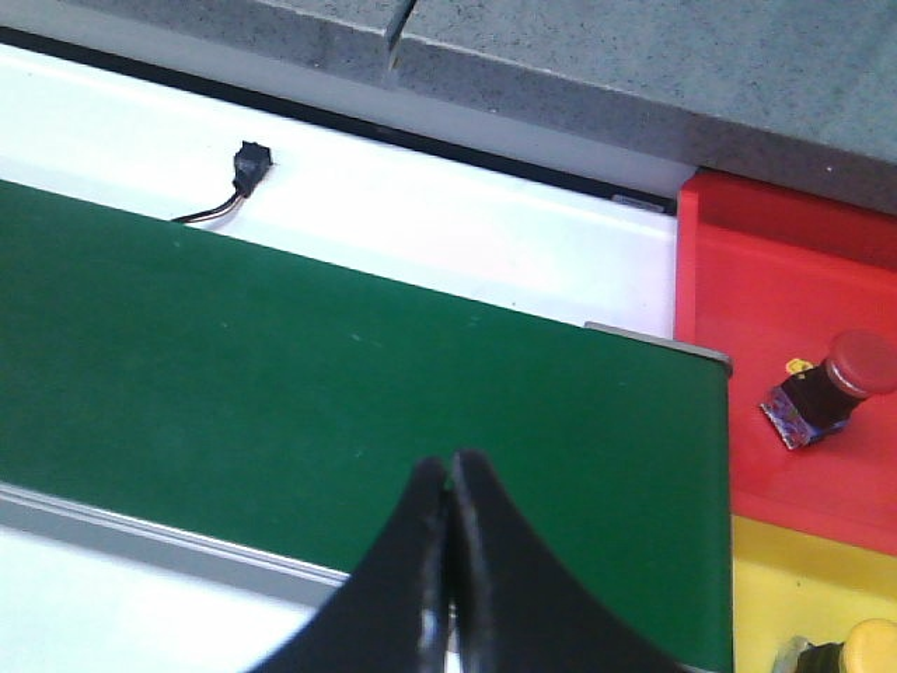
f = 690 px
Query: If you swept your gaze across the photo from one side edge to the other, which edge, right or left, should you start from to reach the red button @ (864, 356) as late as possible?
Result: left
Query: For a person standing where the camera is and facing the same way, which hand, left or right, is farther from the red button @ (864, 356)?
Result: left
